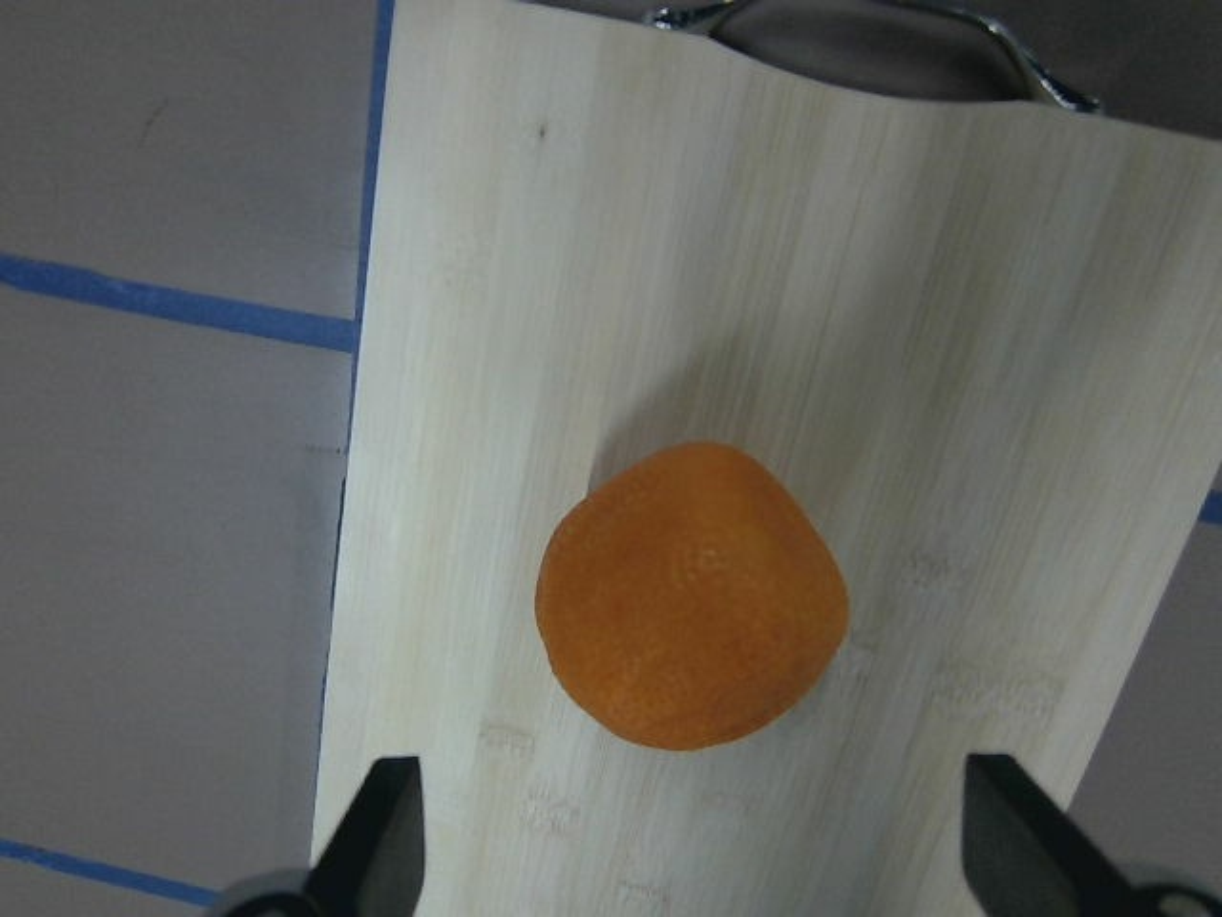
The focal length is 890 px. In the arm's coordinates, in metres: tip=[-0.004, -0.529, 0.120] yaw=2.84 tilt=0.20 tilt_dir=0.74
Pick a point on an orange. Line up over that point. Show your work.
Orange: at (694, 600)
Where the gripper would land: (691, 665)
Error right in the image ≈ 0.001 m
Error up in the image ≈ 0.015 m
Image right, in the arm's axes = (cos(yaw), sin(yaw)) = (cos(2.84), sin(2.84)) = (-0.955, 0.297)
Image up, in the arm's axes = (-sin(yaw), cos(yaw)) = (-0.297, -0.955)
Move = error right × image right + error up × image up = 0.001 × (-0.955, 0.297) + 0.015 × (-0.297, -0.955) = (-0.005, -0.014) m
New position = tip + move = (-0.004, -0.529) + (-0.005, -0.014) = (-0.009, -0.543) m
Length of the move = √((-0.005)² + (-0.014)²) = 0.015 m
Lined up before moving (within 0.02 m)? 0.015 < 0.02, so yes
